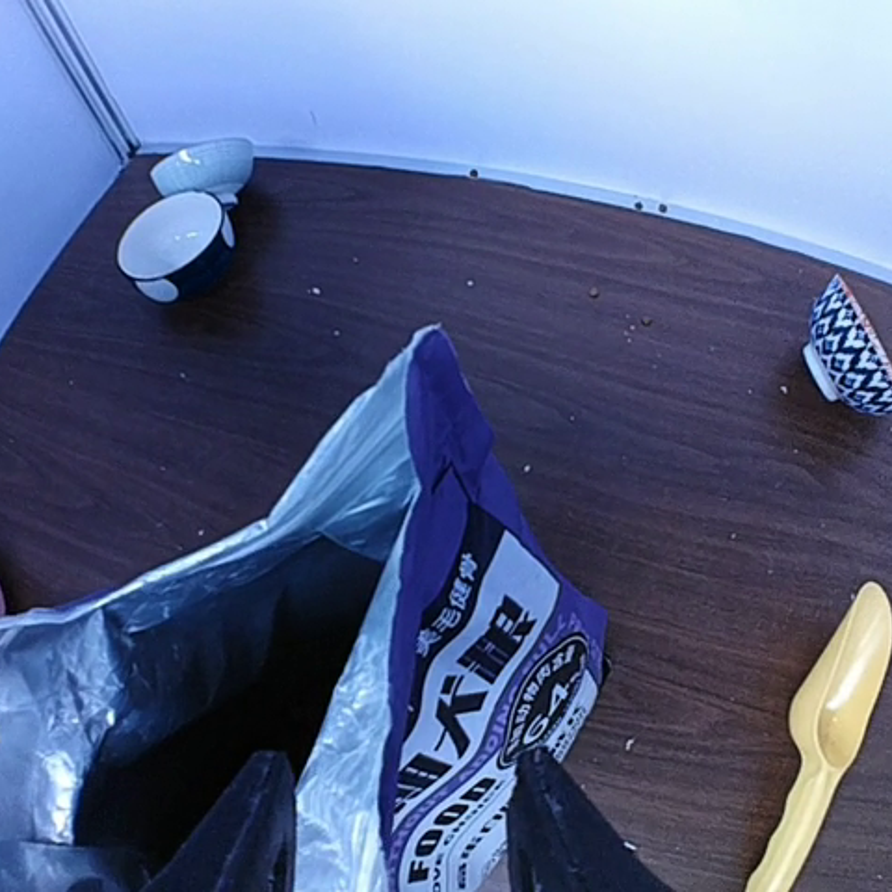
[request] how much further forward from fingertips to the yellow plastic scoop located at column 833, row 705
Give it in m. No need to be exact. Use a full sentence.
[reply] Measured along the approach axis, the fingertips are short of the yellow plastic scoop located at column 833, row 705 by 0.15 m.
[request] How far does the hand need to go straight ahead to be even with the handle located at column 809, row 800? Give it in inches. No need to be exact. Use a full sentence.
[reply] The along-axis distance from the fingertips to the handle located at column 809, row 800 works out to 4 in.
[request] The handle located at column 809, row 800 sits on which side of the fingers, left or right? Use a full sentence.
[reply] With the gripper as reference, the handle located at column 809, row 800 sits to the right.
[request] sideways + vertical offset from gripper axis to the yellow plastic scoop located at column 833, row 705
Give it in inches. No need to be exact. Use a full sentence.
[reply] In the end effector's frame, pointing the fingers straight at the yellow plastic scoop located at column 833, row 705 calls for a shift of 11 in right and 7 in down.
